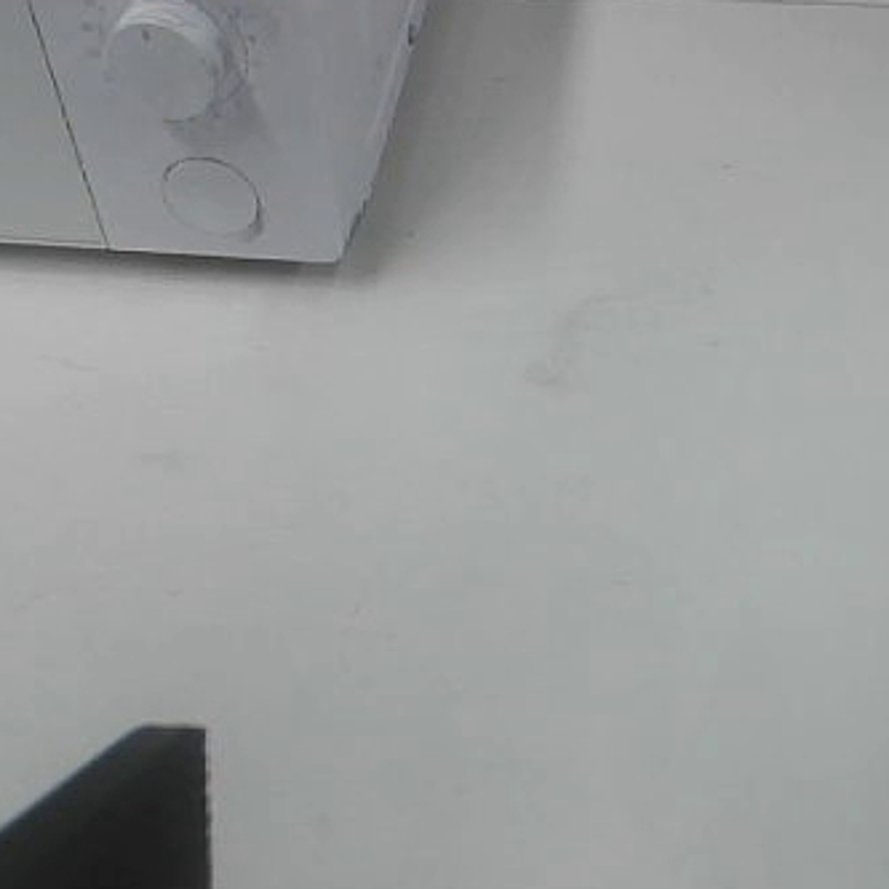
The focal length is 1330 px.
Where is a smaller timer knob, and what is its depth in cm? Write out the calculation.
Position in the image: (172, 57)
Endpoints: (142, 105), (205, 12)
Apparent span = √((205 - 142)² + (105 - 12)²) = 112 px
Real span ≈ 3.8 cm
Distance = focal length · real span / apparent span = 1330 · 3.8 / 112 = 45.1 cm
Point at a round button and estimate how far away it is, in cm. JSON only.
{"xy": [206, 190], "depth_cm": 49.8}
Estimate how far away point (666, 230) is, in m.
0.567
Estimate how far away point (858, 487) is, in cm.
47.0
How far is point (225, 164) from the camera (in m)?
0.489
